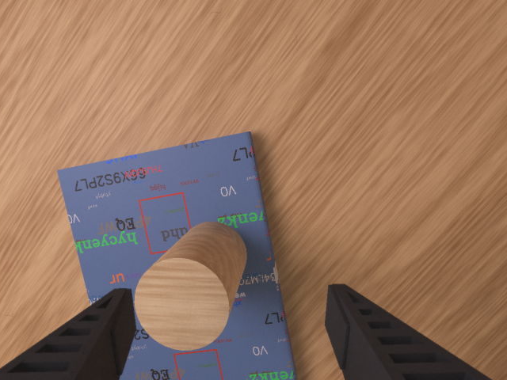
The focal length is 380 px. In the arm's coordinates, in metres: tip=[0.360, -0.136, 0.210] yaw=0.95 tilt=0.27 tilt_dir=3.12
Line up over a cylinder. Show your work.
Cylinder: at (192, 287)
Where the gripper would land: (257, 226)
Gap right in the picture ≈ -0.025 m
Gap up in the picture ≈ -0.012 m
Picture right, in the arm's axes = (cos(yaw), sin(yaw)) = (cos(0.95), sin(0.95)) = (0.582, 0.813)
Picture up, in the arm's axes = (-sin(yaw), cos(yaw)) = (-0.813, 0.582)
Move = gap right × picture right + gap up × picture up = -0.025 × (0.582, 0.813) + (-0.012) × (-0.813, 0.582) = (-0.005, -0.027) m
Target = tip + move = (0.360, -0.136) + (-0.005, -0.027) = (0.355, -0.163) m
Length of the move = √((-0.005)² + (-0.027)²) = 0.027 m
Lined up before moving (within 0.02 m)? 0.027 ≥ 0.02, so no
